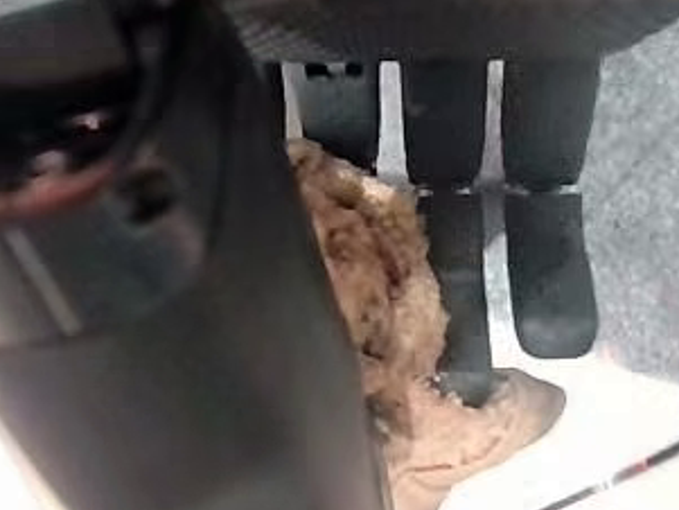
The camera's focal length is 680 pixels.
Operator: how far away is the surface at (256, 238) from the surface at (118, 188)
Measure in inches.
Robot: A straight line from the surface at (118, 188) to the surface at (256, 238) would be 0.6 in long.
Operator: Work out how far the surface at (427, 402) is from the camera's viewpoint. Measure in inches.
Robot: The depth at the surface at (427, 402) is 4.9 in.
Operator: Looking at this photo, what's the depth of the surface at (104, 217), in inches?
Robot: The surface at (104, 217) has a depth from the camera of 2.3 in.
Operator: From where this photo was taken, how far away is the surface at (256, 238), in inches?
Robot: The camera sees the surface at (256, 238) at a depth of 2.6 in.
